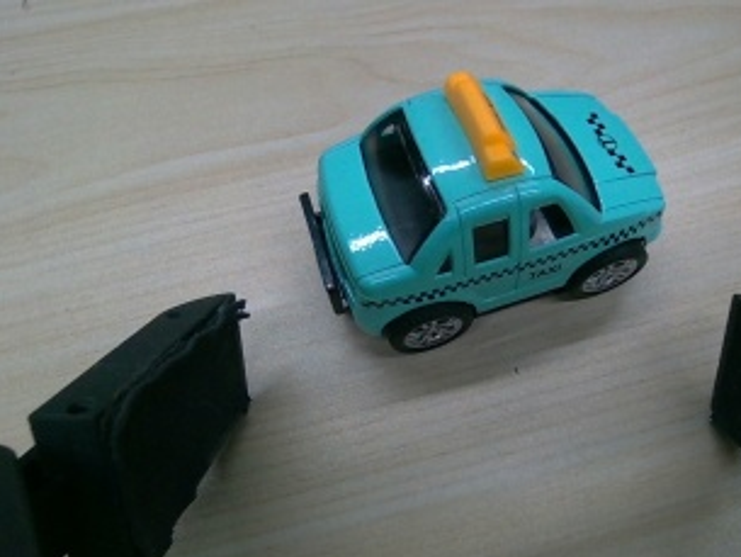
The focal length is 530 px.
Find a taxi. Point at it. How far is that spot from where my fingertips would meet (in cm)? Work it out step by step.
Where the fingertips would meet: pixel (477, 327), depth ≈ 11.4 cm
Taxi: pixel (484, 215), depth ≈ 8.3 cm
Forward = object depth − fingertip depth = 8.3 − 11.4 = -3.1 cm
Right of the fingertips ≈ -0.1 cm
Down from the fingertips ≈ -2.0 cm
Total distance = √(forward² + right² + down²) = √((-3.1)² + (-0.1)² + (-2.0)²) = 3.7 cm
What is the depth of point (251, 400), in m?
0.10
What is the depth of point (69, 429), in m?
0.06
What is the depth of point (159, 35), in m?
0.15
